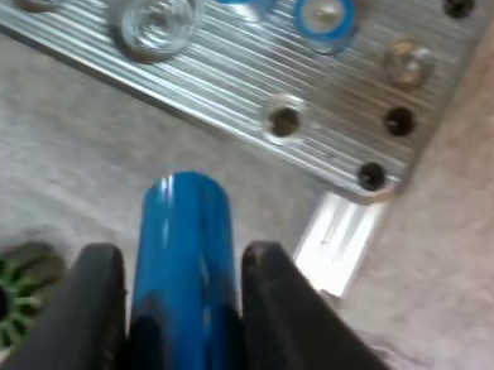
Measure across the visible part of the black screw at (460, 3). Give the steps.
Physical span: about 1.1 cm
Opposite edges: (444, 3), (475, 3)
Span in the image = 475 - 444 = 31 px
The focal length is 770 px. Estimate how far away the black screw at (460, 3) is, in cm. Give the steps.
Depth = focal length * physical span / span in the image = 770 * 1.1 / 31 = 27.3 cm
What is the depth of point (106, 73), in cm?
30.9
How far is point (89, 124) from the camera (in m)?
0.37
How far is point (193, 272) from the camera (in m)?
0.11
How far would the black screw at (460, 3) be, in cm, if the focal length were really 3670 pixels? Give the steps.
Depth = focal length * physical span / span in the image = 3670 * 1.1 / 31 = 130.2 cm
